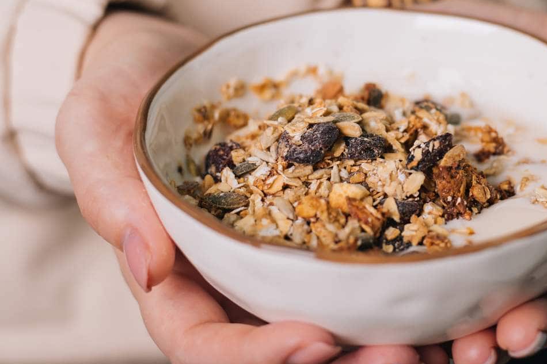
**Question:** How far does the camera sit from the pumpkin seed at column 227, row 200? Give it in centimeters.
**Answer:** I'd estimate 33.1 cm.

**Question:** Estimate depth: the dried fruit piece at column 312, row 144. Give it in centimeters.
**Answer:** I'd estimate 33.6 cm.

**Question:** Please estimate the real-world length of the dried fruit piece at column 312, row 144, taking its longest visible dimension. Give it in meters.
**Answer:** I'd say 0.019 m.

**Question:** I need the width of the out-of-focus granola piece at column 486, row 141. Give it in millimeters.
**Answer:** Roughly 12 mm.

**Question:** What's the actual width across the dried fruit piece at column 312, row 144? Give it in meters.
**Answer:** roughly 0.010 m

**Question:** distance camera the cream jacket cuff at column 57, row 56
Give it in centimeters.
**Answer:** Roughly 41.7 cm from the viewpoint.

